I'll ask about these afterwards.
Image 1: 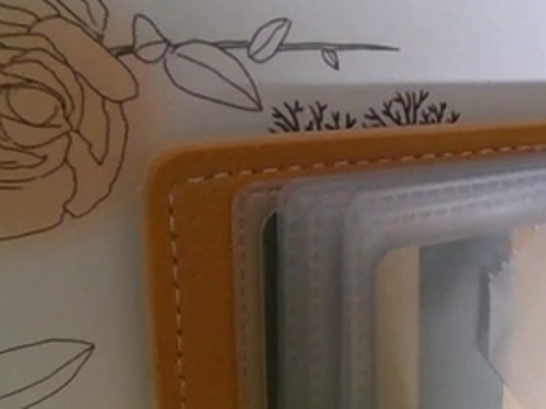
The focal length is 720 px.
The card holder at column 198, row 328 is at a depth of 8.8 centimetres.
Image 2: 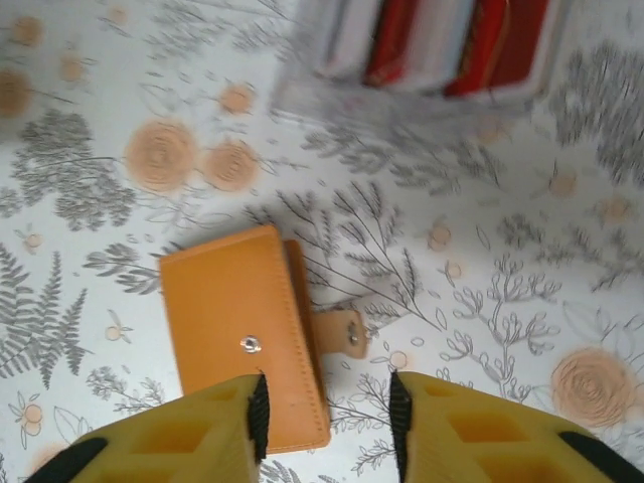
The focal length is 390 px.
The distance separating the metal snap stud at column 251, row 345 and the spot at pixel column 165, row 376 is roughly 7.1 centimetres.
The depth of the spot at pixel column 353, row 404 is 20.7 centimetres.
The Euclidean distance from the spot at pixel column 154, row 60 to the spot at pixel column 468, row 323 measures 22.9 centimetres.
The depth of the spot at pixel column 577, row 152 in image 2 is 20.2 centimetres.
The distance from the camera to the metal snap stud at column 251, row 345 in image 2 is 18.1 centimetres.
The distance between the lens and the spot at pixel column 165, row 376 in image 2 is 21.8 centimetres.
